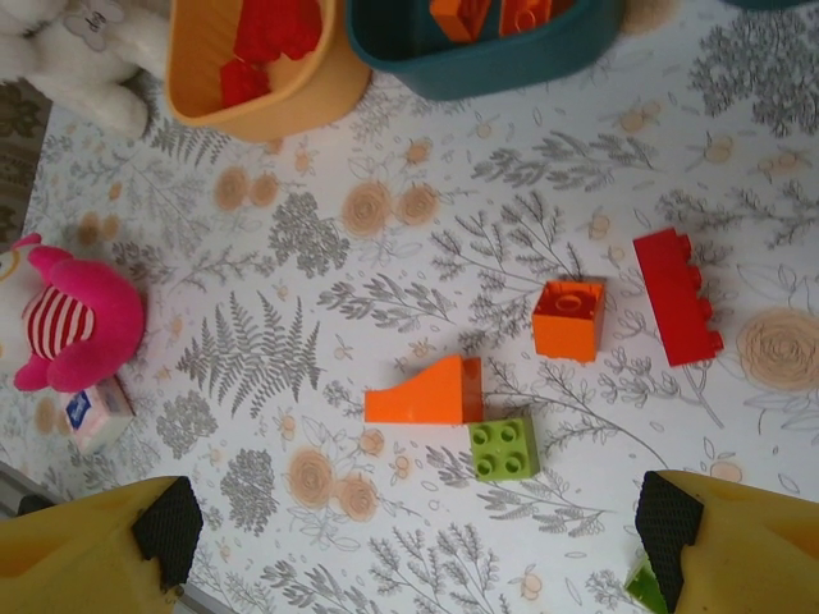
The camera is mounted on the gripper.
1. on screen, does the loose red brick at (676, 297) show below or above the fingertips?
above
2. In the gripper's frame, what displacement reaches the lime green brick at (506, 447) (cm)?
5.0cm to the right, 11.0cm down and 14.2cm forward
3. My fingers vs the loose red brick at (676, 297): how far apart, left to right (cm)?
12.1cm to the right
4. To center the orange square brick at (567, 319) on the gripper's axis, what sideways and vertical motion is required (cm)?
7.8cm to the right and 4.0cm down
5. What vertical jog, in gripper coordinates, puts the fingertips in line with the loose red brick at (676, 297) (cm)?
2.1cm down
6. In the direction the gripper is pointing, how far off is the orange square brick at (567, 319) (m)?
about 0.155m
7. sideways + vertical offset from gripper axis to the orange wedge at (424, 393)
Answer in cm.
0.6cm to the right and 9.2cm down
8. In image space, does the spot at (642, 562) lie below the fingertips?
yes
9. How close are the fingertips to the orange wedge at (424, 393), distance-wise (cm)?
about 19.0cm
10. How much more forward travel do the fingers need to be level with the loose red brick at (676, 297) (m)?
about 0.139m
